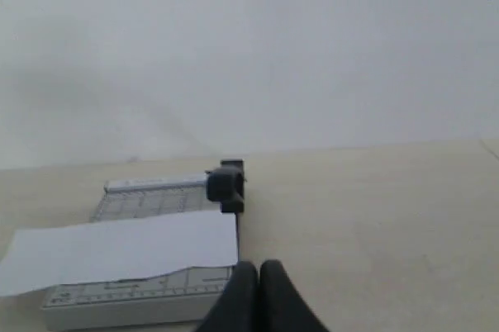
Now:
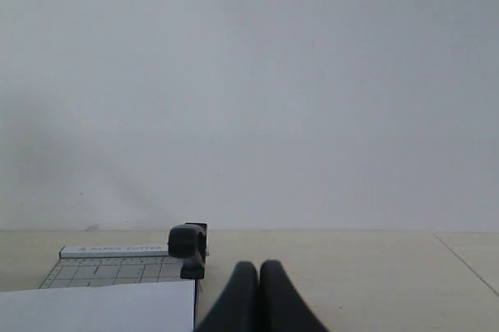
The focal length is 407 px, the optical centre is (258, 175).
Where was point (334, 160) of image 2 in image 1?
[370, 72]
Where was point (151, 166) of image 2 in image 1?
[180, 95]
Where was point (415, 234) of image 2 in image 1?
[460, 144]
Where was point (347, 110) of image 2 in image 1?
[384, 13]
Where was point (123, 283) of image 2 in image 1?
[167, 213]
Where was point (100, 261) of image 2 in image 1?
[144, 193]
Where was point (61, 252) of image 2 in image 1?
[106, 186]
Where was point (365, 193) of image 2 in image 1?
[405, 105]
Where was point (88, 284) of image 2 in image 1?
[135, 216]
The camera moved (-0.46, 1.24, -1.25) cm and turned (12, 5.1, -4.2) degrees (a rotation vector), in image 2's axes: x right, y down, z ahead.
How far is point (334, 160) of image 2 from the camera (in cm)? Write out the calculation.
In image 1: (370, 72)
Lens distortion: small
With the camera's turn undone = (370, 72) rotated by (-12, -5.1, 4.2) degrees = (333, 167)
Disparity in y = 167 − 160 = 7 px, too small to triangulate
Depth by eye ≈ 67.2 cm
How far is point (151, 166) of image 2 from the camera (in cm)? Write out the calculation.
In image 1: (180, 95)
Lens distortion: small
With the camera's turn undone = (180, 95) rotated by (-12, -5.1, 4.2) degrees = (147, 174)
Disparity in y = 174 − 166 = 8 px, too small to triangulate
Depth by eye ≈ 66.6 cm
